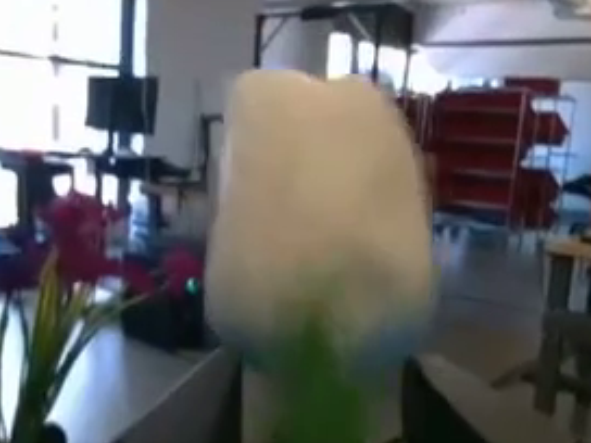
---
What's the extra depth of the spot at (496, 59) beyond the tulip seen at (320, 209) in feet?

14.5 ft

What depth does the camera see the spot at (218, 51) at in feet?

16.7 ft

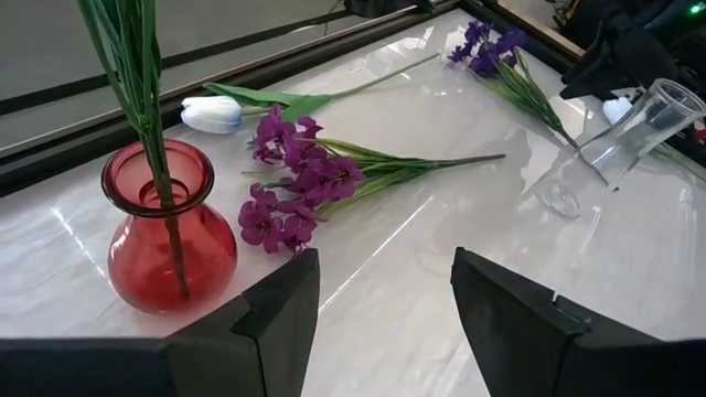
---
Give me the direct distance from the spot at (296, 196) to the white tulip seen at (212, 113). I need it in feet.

0.3 ft

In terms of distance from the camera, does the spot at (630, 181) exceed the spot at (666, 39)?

Yes

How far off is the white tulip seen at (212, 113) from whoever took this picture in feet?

0.9 ft

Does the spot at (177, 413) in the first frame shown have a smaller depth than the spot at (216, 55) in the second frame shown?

Yes

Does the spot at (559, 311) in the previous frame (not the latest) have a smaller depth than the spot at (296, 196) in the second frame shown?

No

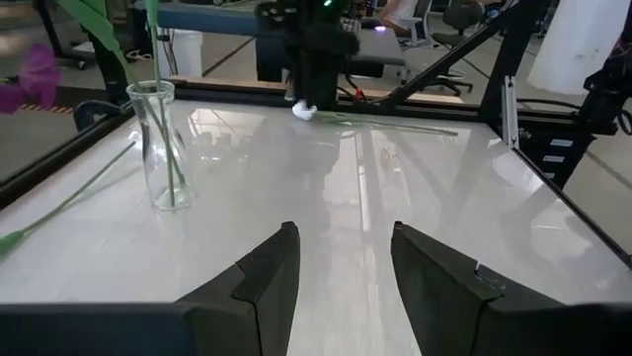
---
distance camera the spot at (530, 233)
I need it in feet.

1.3 ft

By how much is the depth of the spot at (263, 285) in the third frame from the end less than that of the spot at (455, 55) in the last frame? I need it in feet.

1.7 ft

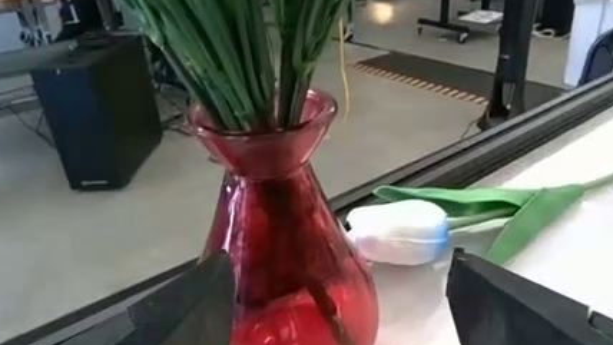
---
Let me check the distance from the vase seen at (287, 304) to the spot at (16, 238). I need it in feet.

6.8 ft

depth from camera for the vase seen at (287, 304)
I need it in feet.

0.5 ft

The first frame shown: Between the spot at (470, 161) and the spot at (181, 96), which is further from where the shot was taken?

The spot at (181, 96)

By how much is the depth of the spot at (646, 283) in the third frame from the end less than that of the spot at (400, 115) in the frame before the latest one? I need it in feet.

1.1 ft

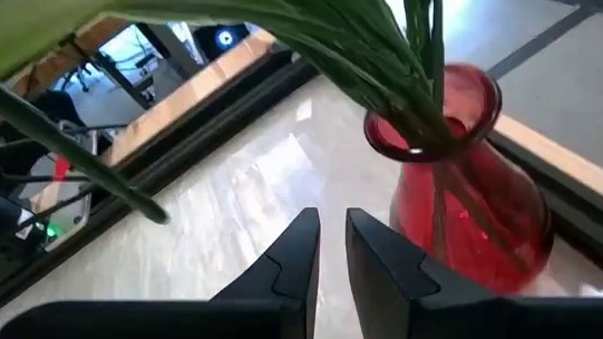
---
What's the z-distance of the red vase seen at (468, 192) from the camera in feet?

0.4 ft

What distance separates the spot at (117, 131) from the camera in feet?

1.6 ft

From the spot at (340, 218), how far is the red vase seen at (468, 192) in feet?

0.4 ft

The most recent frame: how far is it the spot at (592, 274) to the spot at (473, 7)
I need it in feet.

6.2 ft

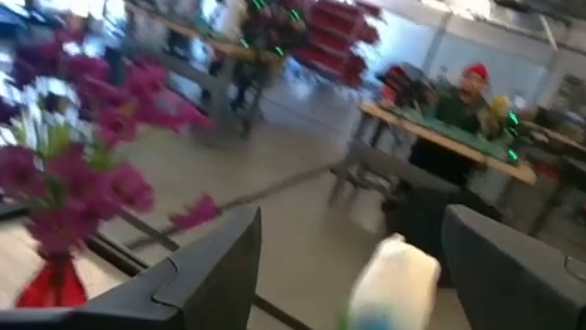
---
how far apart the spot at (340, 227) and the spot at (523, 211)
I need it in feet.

4.9 ft

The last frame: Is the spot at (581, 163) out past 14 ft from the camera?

No

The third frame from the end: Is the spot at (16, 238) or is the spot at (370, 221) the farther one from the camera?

The spot at (16, 238)

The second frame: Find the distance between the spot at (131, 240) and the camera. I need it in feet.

0.6 ft

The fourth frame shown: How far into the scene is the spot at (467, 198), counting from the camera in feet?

0.8 ft

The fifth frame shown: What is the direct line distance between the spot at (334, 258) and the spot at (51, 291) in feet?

0.9 ft

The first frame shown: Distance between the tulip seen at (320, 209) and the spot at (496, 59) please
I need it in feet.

15.4 ft

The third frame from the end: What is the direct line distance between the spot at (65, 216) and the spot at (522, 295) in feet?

7.1 ft

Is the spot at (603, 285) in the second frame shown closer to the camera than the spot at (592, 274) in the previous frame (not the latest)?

No

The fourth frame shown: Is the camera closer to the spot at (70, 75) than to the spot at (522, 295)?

No

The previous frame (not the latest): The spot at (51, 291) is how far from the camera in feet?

1.1 ft

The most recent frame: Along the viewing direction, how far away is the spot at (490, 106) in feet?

9.6 ft

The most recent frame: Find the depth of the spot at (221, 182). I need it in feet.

9.9 ft

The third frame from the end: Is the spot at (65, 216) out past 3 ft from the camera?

Yes

